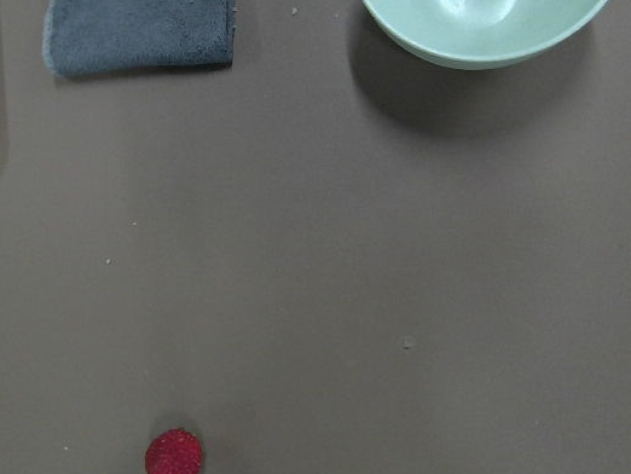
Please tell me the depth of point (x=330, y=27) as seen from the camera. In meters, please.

0.335 meters

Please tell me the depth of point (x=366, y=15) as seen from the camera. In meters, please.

0.332 meters

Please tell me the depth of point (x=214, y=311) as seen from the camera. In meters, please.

0.334 meters

